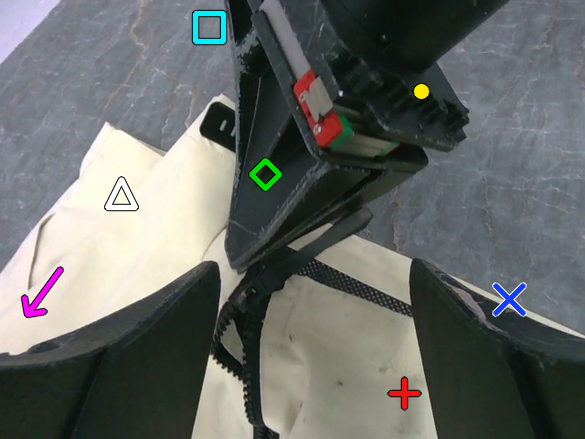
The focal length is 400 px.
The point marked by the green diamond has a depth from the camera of 15 centimetres.
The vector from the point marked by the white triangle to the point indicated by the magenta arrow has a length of 10 centimetres.
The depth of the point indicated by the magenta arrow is 27 centimetres.
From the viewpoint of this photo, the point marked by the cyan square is 39 centimetres away.
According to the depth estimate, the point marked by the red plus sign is 17 centimetres from the camera.
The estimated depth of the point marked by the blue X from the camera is 22 centimetres.
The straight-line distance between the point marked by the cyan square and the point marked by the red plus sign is 37 centimetres.
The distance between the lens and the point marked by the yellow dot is 12 centimetres.
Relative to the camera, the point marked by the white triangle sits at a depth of 30 centimetres.
